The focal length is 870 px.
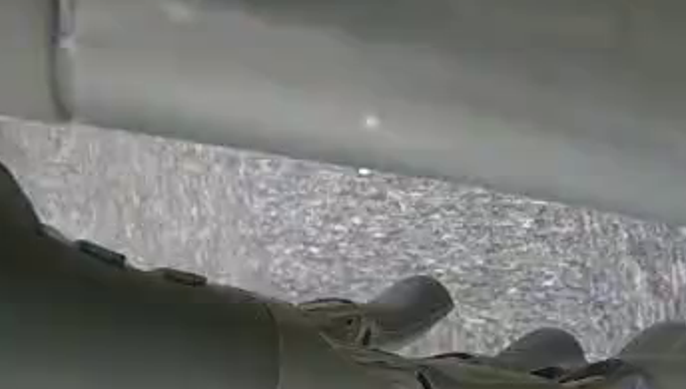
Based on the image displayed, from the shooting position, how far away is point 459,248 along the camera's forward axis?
826 millimetres

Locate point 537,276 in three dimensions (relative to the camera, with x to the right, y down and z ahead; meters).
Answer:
(0.172, 0.074, 0.761)

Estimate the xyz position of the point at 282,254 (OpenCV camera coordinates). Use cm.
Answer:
(-6.4, 6.7, 104.4)

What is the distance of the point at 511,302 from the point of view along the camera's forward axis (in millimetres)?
790

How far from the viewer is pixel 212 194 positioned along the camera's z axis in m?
1.131

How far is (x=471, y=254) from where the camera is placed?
816 millimetres

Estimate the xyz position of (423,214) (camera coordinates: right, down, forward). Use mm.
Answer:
(81, 19, 857)

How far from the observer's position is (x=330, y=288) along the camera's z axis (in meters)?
0.992

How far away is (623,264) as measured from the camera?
2.255ft

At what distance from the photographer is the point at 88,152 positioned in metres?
1.354

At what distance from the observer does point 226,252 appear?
44.63 inches

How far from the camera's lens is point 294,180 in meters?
1.004
